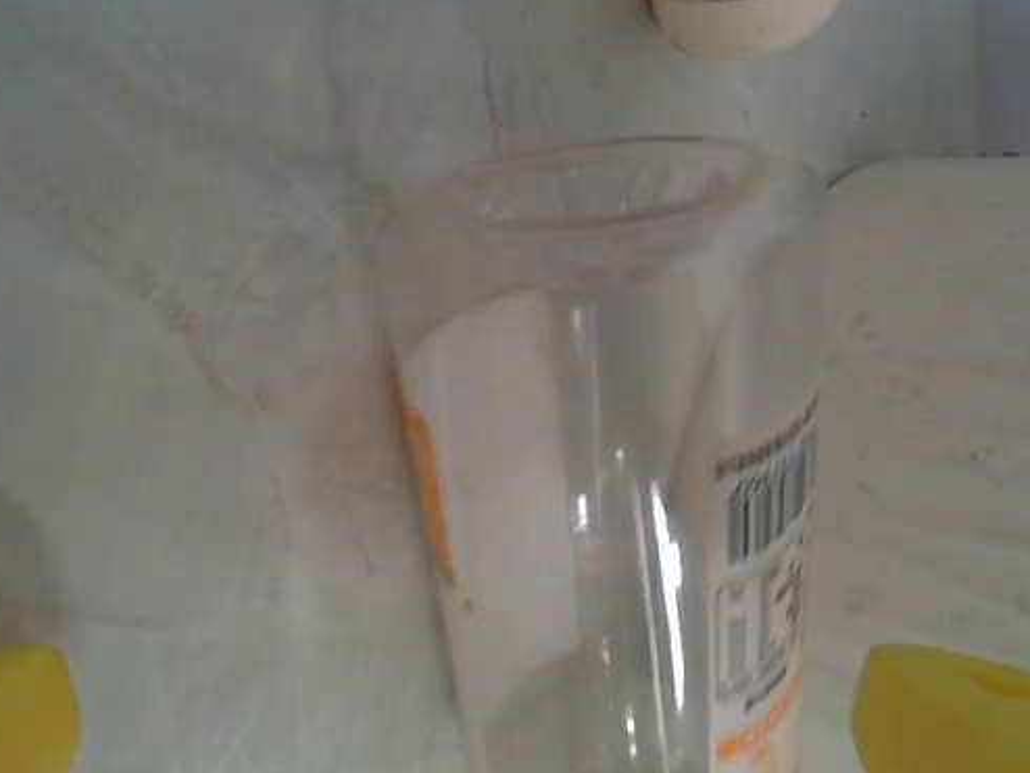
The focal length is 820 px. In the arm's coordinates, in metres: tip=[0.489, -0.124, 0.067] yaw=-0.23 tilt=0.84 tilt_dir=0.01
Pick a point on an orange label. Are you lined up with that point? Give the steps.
Orange label: pixel (420, 434)
Going straight down, the gripper lands at: (257, 571)
Error right in the picture ≈ 0.020 m
Error up in the picture ≈ 0.019 m
Picture right, in the arm's axes = (cos(yaw), sin(yaw)) = (cos(-0.23), sin(-0.23)) = (0.974, -0.228)
Picture up, in the arm's axes = (-sin(yaw), cos(yaw)) = (0.228, 0.974)
Move = error right × picture right + error up × picture up = 0.020 × (0.974, -0.228) + 0.019 × (0.228, 0.974) = (0.024, 0.014) m
Target = tip + move = (0.489, -0.124) + (0.024, 0.014) = (0.513, -0.110) m
Distance to move = √(0.024² + 0.014²) = 0.028 m
Lined up (within 0.02 m)? 0.028 ≥ 0.02, so no
